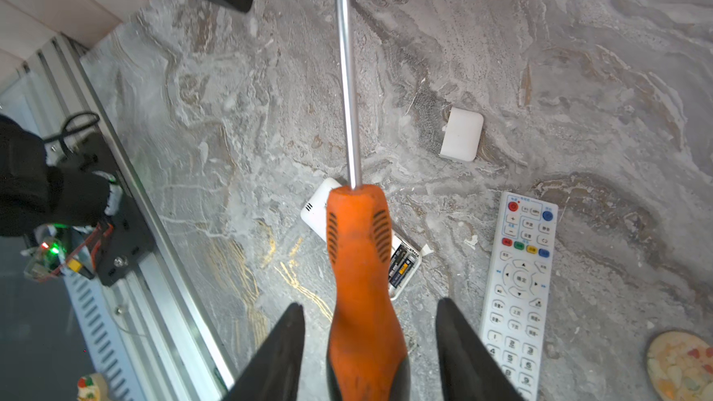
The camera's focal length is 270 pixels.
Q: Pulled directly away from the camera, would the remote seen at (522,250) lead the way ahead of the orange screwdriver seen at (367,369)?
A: Yes.
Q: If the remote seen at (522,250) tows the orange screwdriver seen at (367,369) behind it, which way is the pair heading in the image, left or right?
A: Right.
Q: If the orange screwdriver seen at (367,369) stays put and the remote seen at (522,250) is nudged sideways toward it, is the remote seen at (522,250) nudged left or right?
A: Left.
